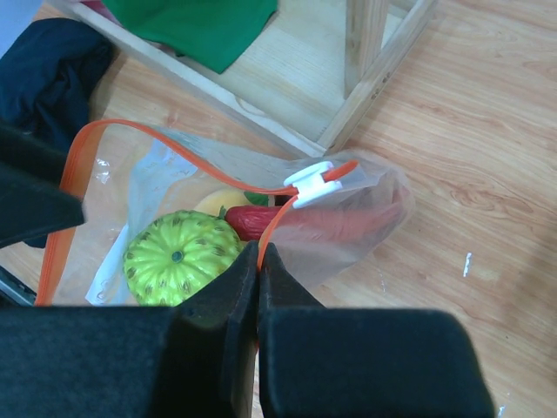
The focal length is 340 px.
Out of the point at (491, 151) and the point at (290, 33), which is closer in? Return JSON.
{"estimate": "point at (491, 151)"}

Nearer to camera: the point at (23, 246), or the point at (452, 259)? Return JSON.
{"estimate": "point at (452, 259)"}

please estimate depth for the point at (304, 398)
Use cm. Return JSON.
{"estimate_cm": 2.8}

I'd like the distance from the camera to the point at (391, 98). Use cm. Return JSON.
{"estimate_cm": 40.8}

